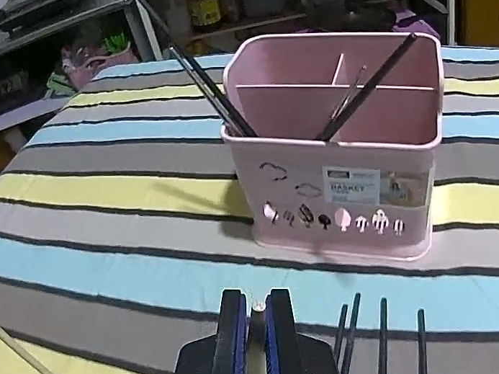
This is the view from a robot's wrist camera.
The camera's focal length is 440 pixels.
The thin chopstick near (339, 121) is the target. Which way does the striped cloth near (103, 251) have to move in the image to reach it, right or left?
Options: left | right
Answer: right
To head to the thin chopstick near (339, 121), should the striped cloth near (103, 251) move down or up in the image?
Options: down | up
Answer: up
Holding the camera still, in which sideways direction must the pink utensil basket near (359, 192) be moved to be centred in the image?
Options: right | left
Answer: left
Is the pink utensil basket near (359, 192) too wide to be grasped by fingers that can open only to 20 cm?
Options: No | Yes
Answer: No
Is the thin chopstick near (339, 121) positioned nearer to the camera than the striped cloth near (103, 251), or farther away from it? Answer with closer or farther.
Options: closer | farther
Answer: closer
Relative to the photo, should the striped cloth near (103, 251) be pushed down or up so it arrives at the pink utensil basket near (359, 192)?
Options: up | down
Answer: up
